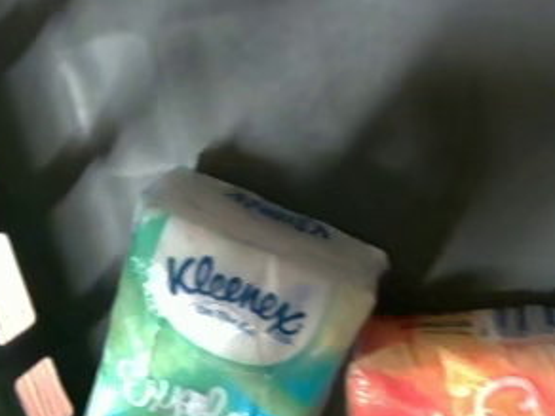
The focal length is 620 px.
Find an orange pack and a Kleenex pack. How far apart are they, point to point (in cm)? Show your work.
Orange pack: at (489, 390), depth ~ 12.2 cm
Kleenex pack: at (248, 282), depth ~ 12.6 cm
Difference in the image plane ~ 5.2 cm
Depth difference = 12.6 - 12.2 = 0.4 cm
Straight-line distance = sqrt(difference in the image plane**2 + depth difference**2) = sqrt(5.2**2 + 0.4**2) = 5.2 cm
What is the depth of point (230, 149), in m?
0.14
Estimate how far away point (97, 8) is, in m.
0.14
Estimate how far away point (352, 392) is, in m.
0.13
